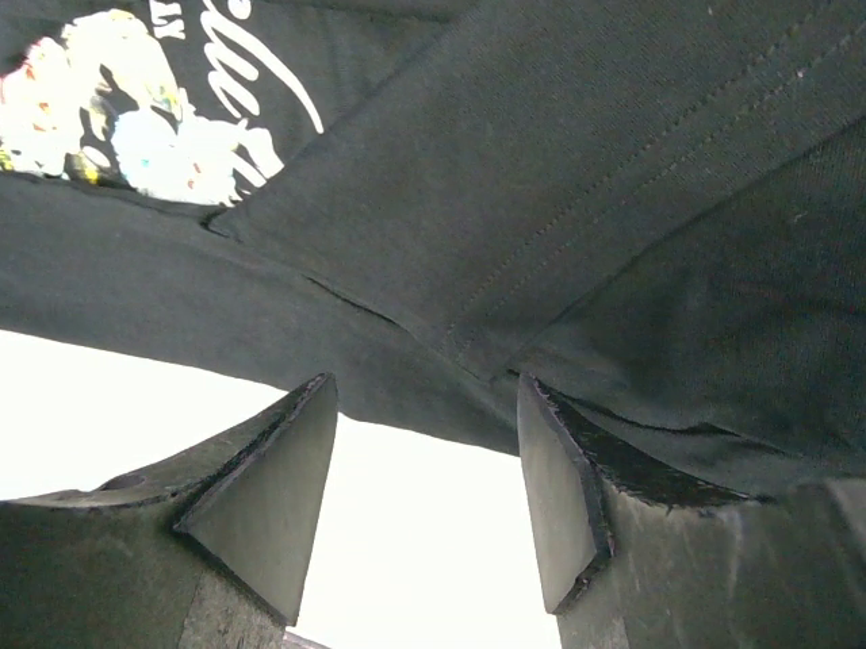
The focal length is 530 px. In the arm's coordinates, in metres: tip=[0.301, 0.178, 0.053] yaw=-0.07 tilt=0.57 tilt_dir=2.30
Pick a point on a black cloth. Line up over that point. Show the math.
Black cloth: pixel (593, 196)
Spot straight below the gripper: (477, 327)
Offset right in the image ≈ 0.033 m
Offset up in the image ≈ 0.048 m
Image right, in the arm's axes = (cos(yaw), sin(yaw)) = (cos(-0.07), sin(-0.07)) = (0.998, -0.070)
Image up, in the arm's axes = (-sin(yaw), cos(yaw)) = (0.070, 0.998)
Move = offset right × image right + offset up × image up = 0.033 × (0.998, -0.070) + 0.048 × (0.070, 0.998) = (0.036, 0.046) m
New position = tip + move = (0.301, 0.178) + (0.036, 0.046) = (0.337, 0.224) m
Distance to move = √(0.036² + 0.046²) = 0.058 m
Lined up to begin with (within 0.02 m)? 0.058 ≥ 0.02, so no
